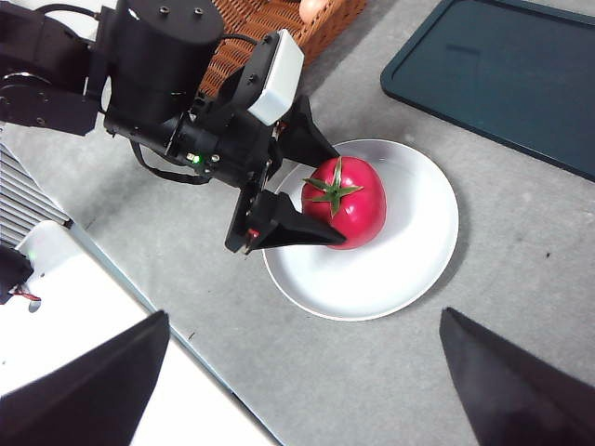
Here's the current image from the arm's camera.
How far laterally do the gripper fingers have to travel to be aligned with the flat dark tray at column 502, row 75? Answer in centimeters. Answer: My estimate is 19.7 centimeters to the right.
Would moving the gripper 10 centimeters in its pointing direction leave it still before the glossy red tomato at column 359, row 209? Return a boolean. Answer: true
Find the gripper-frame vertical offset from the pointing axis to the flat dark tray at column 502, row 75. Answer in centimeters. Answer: The up/down move of the end effector in its own frame that lines it up with the flat dark tray at column 502, row 75 is 5.6 centimeters up.
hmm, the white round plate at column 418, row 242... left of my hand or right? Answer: From what I can see, right.
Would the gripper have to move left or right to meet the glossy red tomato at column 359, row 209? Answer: The answer is right.
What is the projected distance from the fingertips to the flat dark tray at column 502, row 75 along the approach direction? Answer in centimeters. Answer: I'd say 34.0 centimeters.
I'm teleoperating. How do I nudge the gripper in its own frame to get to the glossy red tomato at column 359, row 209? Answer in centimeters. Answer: Using the gripper's own axes, the move from the fingertips to the glossy red tomato at column 359, row 209 is 4.4 centimeters to the right, 4.2 centimeters down and 21.6 centimeters forward.
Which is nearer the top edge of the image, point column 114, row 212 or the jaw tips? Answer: Point column 114, row 212 is closer to the top edge than the jaw tips.
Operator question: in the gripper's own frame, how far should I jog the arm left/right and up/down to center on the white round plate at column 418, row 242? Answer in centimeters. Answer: You'd move 10.2 centimeters to the right and 8.1 centimeters down.
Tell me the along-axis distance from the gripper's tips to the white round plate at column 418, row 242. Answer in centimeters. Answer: 24.1 centimeters.
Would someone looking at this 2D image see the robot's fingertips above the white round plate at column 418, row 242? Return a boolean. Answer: False.
